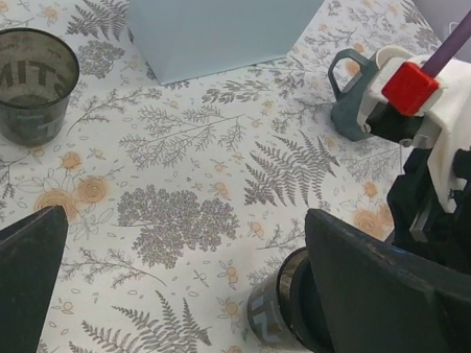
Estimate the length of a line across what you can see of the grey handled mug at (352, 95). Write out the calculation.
Physical span ≈ 11.2 cm
Opposite edges: (335, 128), (375, 52)
Span in the image = √((375 − 335)² + (128 − 52)²) = 86 px
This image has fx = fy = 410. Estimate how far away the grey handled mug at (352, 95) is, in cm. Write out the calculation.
Distance = focal length × physical span ÷ span in the image = 410 × 11.2 ÷ 86 = 53.4 cm
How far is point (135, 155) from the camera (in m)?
0.452
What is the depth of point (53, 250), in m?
0.139
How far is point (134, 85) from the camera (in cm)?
49.6
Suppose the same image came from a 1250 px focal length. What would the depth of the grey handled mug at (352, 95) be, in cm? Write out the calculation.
Distance = focal length × physical span ÷ span in the image = 1250 × 11.2 ÷ 86 = 162.8 cm
